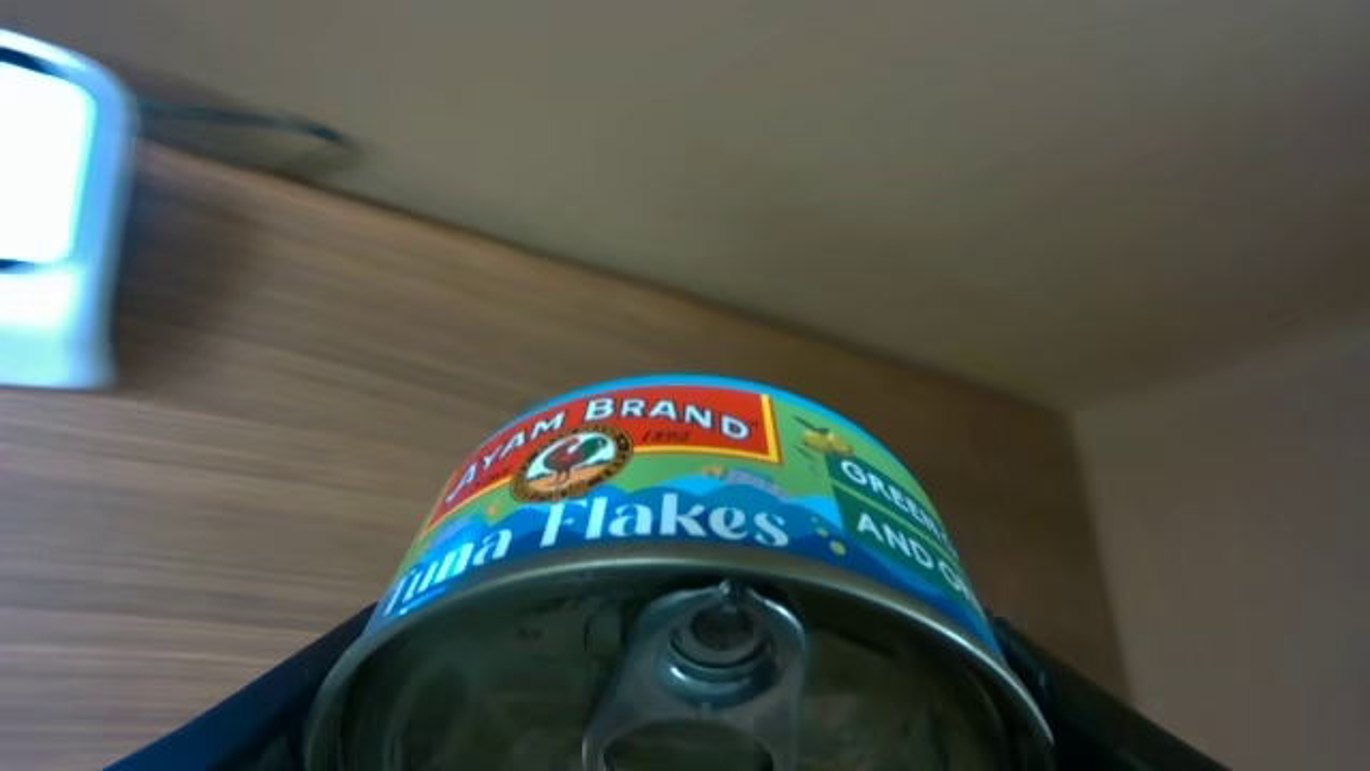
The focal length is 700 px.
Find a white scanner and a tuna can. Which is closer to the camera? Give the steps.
White scanner: at (69, 116), depth ≈ 26.9 cm
Tuna can: at (677, 600), depth ≈ 6.2 cm
Comparison: 6.2 < 26.9
Closer: tuna can
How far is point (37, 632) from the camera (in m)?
0.27
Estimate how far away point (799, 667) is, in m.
0.07
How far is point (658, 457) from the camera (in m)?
0.07
